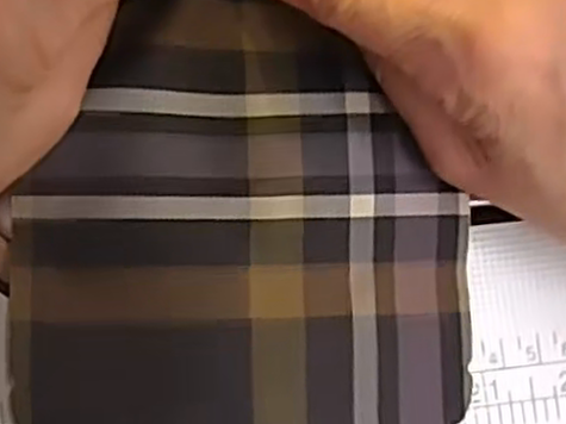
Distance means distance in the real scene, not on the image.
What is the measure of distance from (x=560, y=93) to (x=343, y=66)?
0.064m

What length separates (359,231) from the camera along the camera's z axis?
0.233m

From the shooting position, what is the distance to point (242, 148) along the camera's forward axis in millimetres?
229

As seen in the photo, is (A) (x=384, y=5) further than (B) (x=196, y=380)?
No

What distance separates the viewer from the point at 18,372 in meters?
0.215

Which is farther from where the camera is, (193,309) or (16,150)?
(193,309)

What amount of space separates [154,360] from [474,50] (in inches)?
4.24

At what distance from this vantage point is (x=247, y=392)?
0.224m

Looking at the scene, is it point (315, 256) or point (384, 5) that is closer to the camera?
point (384, 5)

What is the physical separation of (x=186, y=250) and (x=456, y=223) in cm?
7.1

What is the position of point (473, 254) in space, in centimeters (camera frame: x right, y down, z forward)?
(5.1, 1.1, 23.9)

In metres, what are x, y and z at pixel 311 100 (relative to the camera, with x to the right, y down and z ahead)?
(0.007, -0.029, 0.234)

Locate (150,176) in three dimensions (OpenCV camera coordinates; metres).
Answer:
(-0.034, -0.009, 0.224)

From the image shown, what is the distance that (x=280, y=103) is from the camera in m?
0.232

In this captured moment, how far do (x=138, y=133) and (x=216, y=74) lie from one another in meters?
0.026

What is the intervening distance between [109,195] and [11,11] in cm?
6.7

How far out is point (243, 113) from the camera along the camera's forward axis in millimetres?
231

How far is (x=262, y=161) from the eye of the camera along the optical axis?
0.752 ft

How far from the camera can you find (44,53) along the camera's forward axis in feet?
0.572

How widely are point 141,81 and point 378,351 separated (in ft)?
0.304

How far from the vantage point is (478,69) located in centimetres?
18.9
